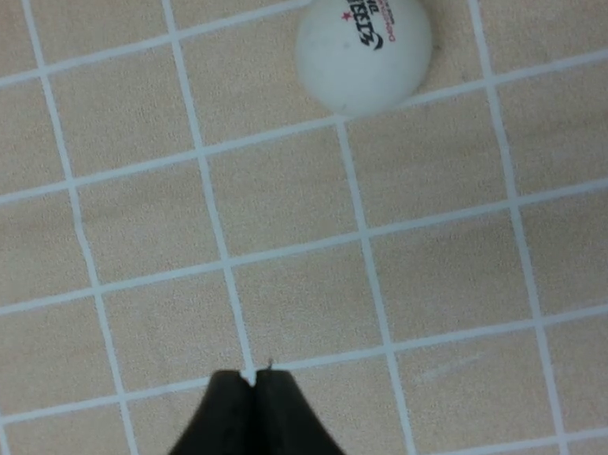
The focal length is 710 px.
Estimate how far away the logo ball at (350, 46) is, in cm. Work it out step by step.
True span ≈ 3.8 cm
Edges: (295, 51), (432, 40)
Span in the image = sqrt((432 - 295)^2 + (51 - 40)^2) = 137 px
Depth = focal length * true span / span in the image = 710 * 3.8 / 137 = 19.7 cm
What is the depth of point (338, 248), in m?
0.24
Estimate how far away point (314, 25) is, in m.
0.20
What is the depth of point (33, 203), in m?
0.25
